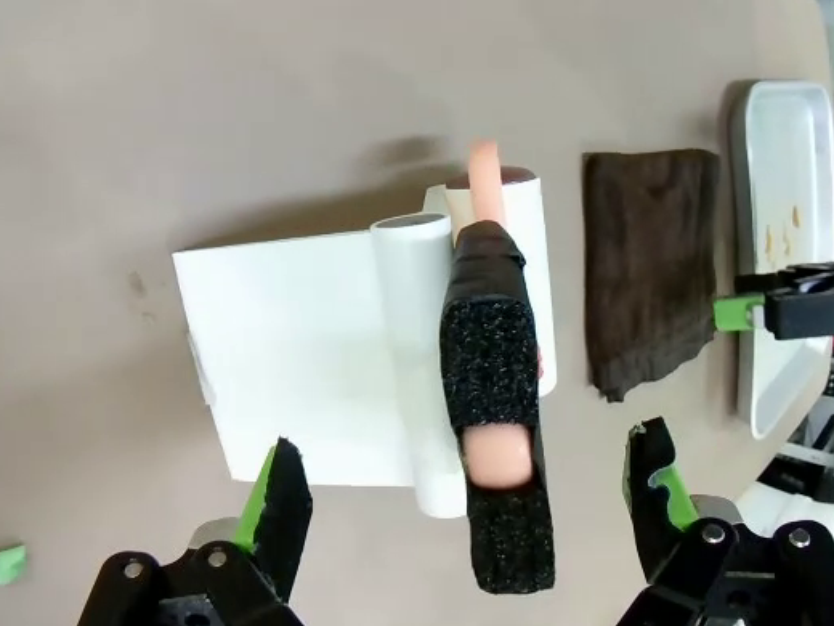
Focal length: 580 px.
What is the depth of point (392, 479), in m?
0.213
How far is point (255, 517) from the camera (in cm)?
10.0
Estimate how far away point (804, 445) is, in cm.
198.2
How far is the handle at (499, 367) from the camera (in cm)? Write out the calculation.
Actual size ≈ 2.1 cm
Endpoints: (441, 372), (539, 365)
Size in pixels = √((539 - 441)² + (372 - 365)²) = 98 px
Distance from the camera = focal length · actual size / size in pixels = 580 · 2.1 / 98 = 12.4 cm
